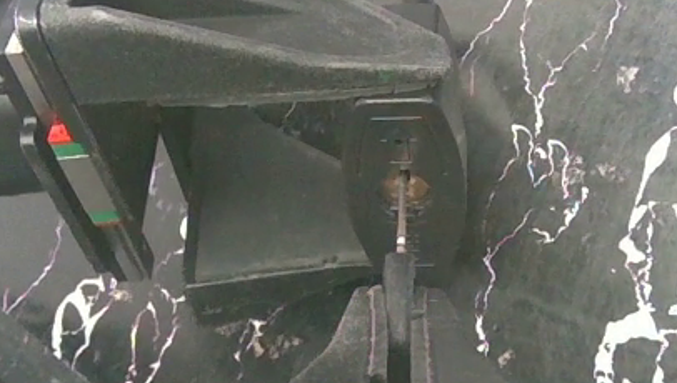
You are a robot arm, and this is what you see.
In terms of distance to the camera, which is greater: pixel (382, 55) or pixel (502, 327)?
A: pixel (382, 55)
B: pixel (502, 327)
B
Pixel (502, 327) from pixel (10, 84), distance?
A: 0.288m
B: 0.138m
C: 0.096m
D: 0.199m
B
From where this photo was taken, how far away is pixel (190, 205)?
A: 0.217m
B: 0.434m
A
